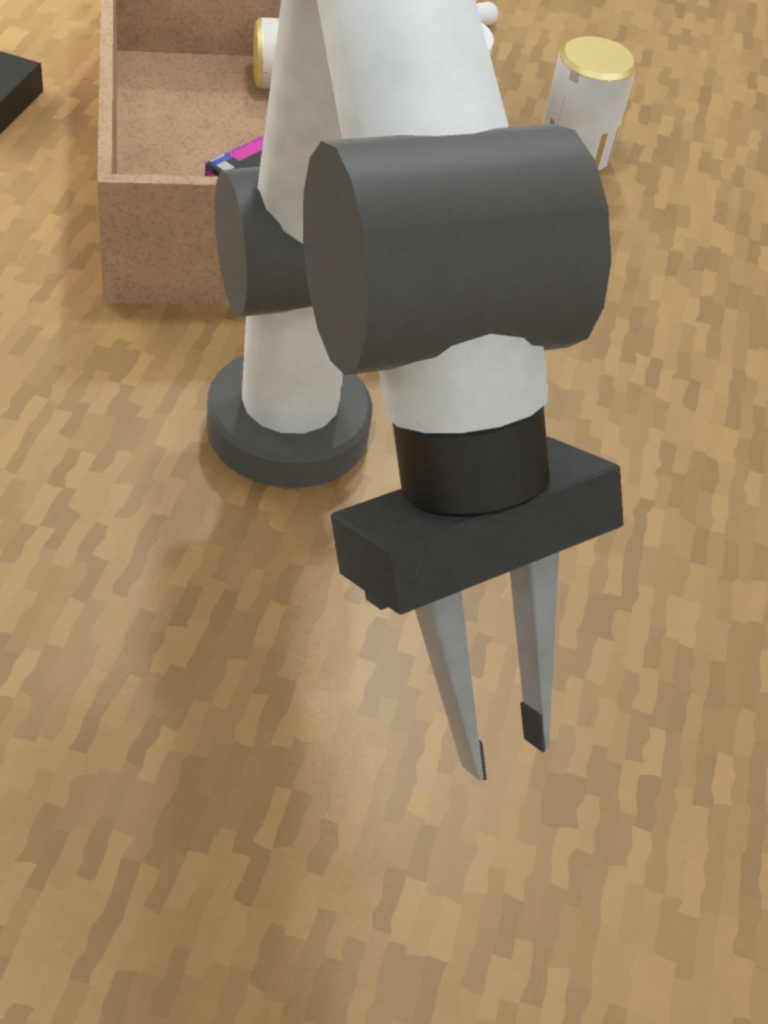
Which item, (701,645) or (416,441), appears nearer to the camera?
(416,441)

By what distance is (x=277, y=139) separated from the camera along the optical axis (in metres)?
0.79

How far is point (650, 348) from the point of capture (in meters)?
1.16

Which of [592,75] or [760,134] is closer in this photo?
[592,75]

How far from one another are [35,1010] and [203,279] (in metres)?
0.60

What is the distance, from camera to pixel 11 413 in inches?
39.98

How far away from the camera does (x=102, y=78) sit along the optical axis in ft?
3.66

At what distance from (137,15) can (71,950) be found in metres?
0.95

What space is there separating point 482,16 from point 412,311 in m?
1.06

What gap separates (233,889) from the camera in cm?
78.5

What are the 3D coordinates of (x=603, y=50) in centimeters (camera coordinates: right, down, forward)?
(20.8, -43.6, 126.4)

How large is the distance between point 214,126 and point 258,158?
5.97 inches

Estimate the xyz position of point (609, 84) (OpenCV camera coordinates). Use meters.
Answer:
(0.209, -0.397, 1.240)

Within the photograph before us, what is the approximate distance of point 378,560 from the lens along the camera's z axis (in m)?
0.58

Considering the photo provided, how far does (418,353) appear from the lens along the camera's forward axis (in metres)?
0.55

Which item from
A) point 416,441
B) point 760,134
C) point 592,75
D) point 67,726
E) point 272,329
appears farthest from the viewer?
point 760,134

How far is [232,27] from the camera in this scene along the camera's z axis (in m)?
1.36
